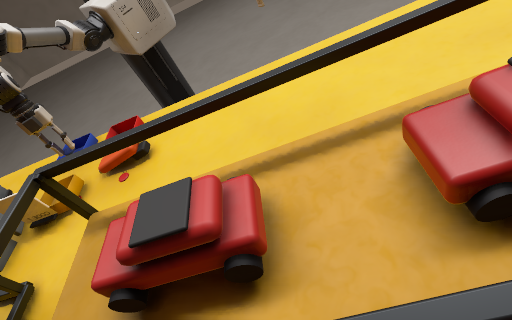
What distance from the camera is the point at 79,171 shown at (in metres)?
1.109

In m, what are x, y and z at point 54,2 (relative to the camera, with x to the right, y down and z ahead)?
(-3.580, -2.798, 5.241)

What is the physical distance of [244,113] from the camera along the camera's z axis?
0.939 m

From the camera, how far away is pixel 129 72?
395.1cm

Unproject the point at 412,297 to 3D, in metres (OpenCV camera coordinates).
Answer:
(0.173, 0.152, 0.326)

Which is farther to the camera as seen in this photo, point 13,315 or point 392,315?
point 13,315

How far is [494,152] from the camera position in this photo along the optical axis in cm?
31.4

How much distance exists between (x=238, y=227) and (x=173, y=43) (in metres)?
4.173

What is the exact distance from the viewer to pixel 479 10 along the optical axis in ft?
2.705

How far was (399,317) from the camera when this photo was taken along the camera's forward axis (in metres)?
0.201

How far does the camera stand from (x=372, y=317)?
207 mm

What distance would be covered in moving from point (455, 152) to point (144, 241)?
381 millimetres

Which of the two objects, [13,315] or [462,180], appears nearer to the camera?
[462,180]

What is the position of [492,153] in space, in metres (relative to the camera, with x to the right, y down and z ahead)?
(0.252, -0.007, 0.314)

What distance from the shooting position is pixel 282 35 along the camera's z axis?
290.3cm

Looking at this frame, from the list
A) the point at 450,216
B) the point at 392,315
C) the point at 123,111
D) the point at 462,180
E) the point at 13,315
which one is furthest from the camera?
the point at 123,111

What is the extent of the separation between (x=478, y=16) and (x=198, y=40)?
3402 millimetres

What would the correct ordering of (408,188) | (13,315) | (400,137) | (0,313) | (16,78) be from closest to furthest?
1. (408,188)
2. (400,137)
3. (13,315)
4. (0,313)
5. (16,78)

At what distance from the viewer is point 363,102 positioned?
0.763 m

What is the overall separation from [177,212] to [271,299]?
16.6cm

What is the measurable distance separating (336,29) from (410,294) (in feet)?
8.660

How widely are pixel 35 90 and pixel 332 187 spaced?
21.183 feet

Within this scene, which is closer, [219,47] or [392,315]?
[392,315]
